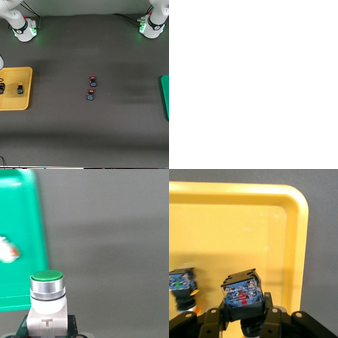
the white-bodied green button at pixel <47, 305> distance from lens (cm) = 13
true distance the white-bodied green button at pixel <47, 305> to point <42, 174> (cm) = 31
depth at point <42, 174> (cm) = 37
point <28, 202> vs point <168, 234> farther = point <168, 234>
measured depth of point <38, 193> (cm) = 38
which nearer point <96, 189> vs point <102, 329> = point <96, 189>
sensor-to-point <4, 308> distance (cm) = 43
